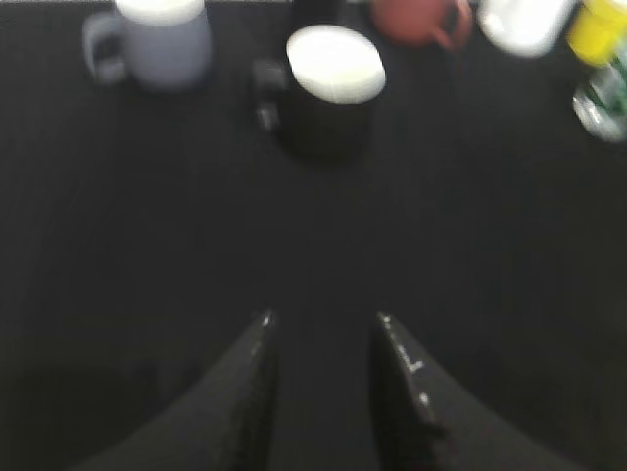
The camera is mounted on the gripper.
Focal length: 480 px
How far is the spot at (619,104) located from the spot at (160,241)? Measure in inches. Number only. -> 19.0
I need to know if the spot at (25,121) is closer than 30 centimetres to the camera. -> no
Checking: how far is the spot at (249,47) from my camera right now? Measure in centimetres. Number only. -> 54.5
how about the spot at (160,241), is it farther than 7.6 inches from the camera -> yes
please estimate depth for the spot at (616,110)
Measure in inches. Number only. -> 20.3
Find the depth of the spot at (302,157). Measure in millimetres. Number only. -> 447
